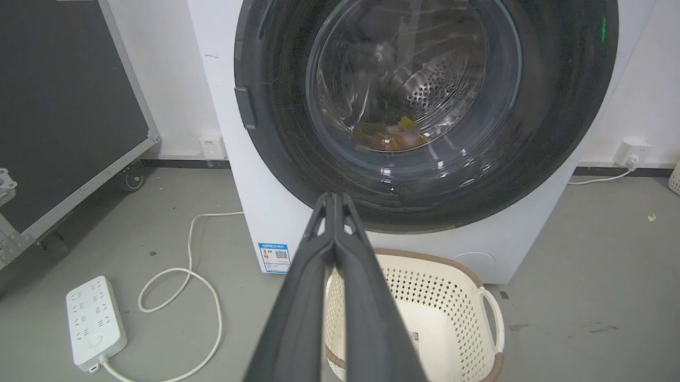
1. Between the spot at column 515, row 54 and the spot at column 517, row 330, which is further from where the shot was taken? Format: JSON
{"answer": "spot at column 517, row 330"}
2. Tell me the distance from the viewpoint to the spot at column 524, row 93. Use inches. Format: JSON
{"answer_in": 13.7}
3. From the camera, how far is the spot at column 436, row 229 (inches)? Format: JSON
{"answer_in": 18.7}
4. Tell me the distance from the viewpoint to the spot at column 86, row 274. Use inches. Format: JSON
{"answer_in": 28.4}
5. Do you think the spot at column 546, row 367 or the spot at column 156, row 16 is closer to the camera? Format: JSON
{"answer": "spot at column 546, row 367"}
